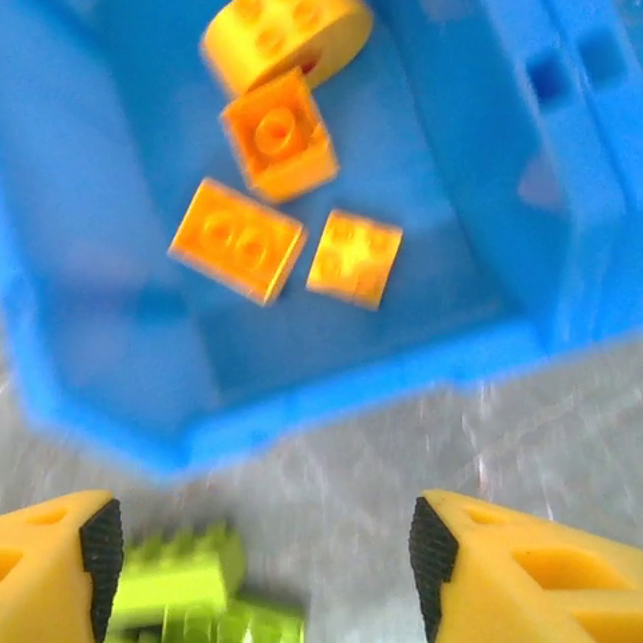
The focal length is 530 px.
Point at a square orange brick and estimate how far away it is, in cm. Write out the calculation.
Location: (236, 240)
Opposite edges: (185, 216), (291, 268)
Span in pixels = √((291 − 185)² + (268 − 216)²) = 118 px
True span ≈ 5.0 cm
Distance from the camera = focal length × true span / span in pixels = 530 × 5.0 / 118 = 22.5 cm
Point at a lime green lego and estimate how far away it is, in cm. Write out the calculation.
Location: (192, 569)
Opposite edges: (169, 540), (181, 610)
Span in pixels = √((181 − 169)² + (610 − 540)²) = 71 px
True span ≈ 2.9 cm
Distance from the camera = focal length × true span / span in pixels = 530 × 2.9 / 71 = 21.6 cm
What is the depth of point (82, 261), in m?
0.177
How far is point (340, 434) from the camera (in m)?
0.233
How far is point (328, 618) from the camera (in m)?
0.234
